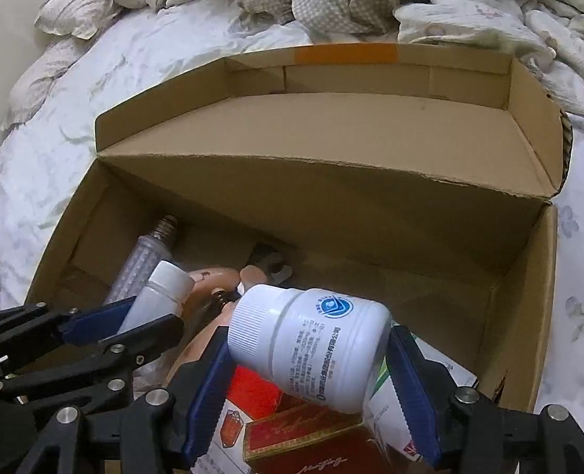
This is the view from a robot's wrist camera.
Taking the blue logo near (335, 306) as the reference, how far behind it is pixel (432, 88) in depth?
12.7 centimeters

Taking the white cap near (159, 294) as the reference, how far behind it is pixel (311, 77) in depth?
12.9 centimeters

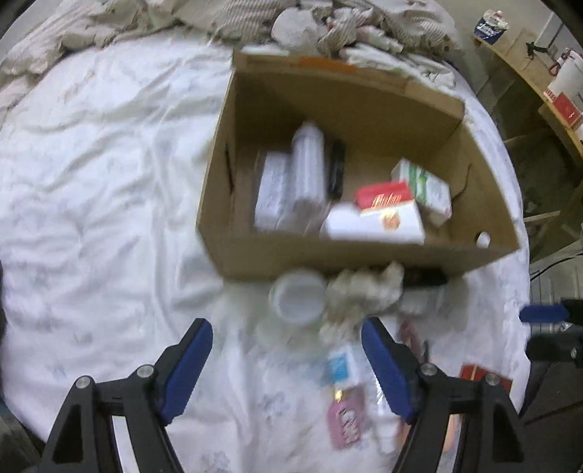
Taking the box near (364, 251) as the reference, how far behind it is the bed near (90, 184) in depth?
8.2 centimeters

